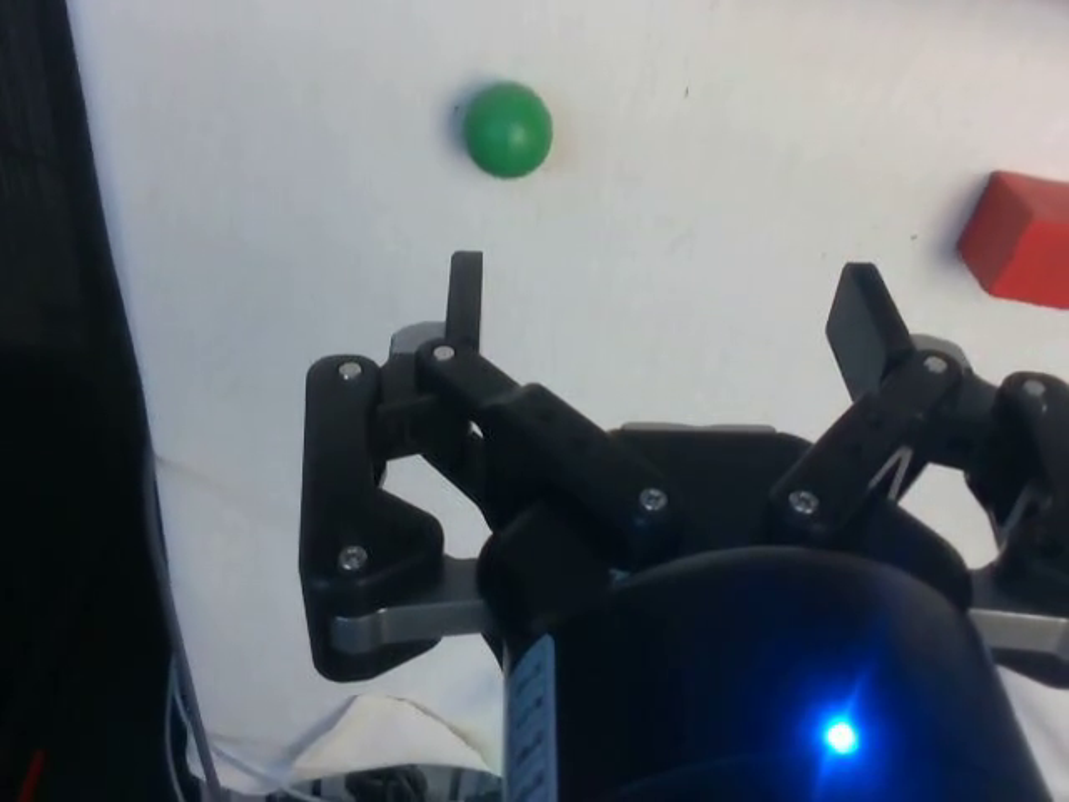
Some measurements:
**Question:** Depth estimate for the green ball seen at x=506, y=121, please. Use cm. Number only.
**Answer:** 46.8

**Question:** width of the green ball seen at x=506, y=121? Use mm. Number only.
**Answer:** 41

